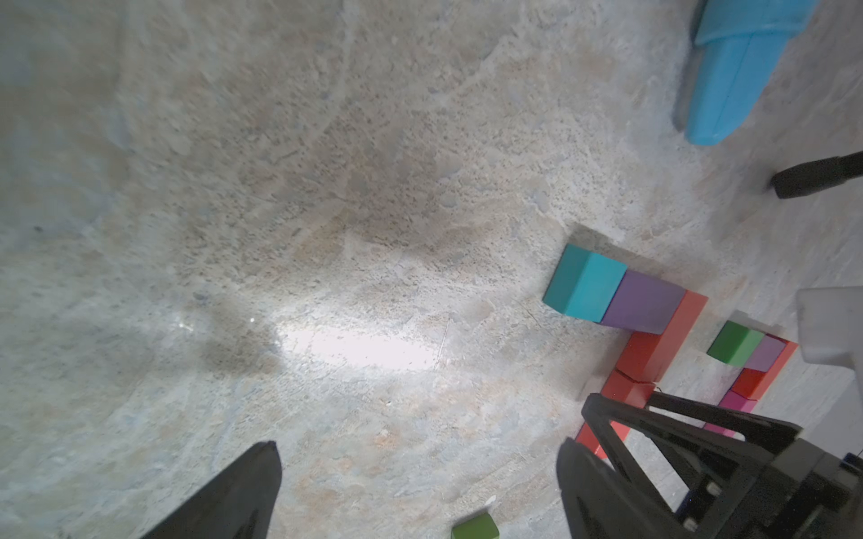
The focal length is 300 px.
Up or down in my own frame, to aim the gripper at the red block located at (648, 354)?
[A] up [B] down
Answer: B
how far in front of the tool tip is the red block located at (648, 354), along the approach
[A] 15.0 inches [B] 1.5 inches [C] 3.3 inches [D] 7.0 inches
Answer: C
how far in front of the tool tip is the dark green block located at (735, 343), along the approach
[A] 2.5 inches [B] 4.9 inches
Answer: B
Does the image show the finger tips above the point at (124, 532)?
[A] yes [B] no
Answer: A
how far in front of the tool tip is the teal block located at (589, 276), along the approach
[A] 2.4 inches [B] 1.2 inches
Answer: A
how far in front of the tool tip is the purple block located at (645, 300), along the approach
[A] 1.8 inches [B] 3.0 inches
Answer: B
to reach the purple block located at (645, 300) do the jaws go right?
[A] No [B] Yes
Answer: B
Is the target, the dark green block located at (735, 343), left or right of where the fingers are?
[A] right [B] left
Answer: A
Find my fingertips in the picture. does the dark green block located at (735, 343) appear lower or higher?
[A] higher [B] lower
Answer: A
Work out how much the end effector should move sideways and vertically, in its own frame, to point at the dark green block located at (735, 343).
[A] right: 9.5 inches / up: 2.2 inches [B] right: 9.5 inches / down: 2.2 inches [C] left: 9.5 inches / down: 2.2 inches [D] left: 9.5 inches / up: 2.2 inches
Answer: B
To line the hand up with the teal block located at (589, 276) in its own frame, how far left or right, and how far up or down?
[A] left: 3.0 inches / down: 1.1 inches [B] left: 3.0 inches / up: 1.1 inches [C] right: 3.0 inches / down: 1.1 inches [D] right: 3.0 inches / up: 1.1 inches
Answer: D
